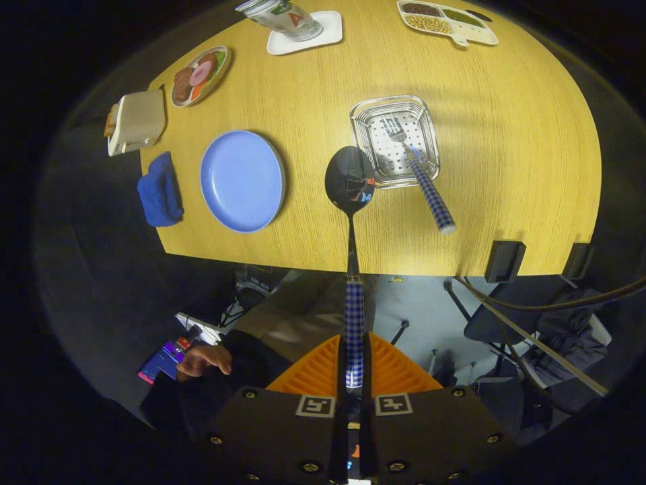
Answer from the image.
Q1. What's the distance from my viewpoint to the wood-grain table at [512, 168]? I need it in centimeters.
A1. Approximately 20.2cm.

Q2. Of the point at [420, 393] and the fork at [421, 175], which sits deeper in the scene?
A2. The fork at [421, 175].

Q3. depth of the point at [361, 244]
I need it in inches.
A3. Approximately 14.1in.

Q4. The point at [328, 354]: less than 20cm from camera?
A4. Yes.

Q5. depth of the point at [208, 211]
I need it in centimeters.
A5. Approximately 46.9cm.

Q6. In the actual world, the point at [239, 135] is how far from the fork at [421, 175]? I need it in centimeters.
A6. Approximately 31.7cm.

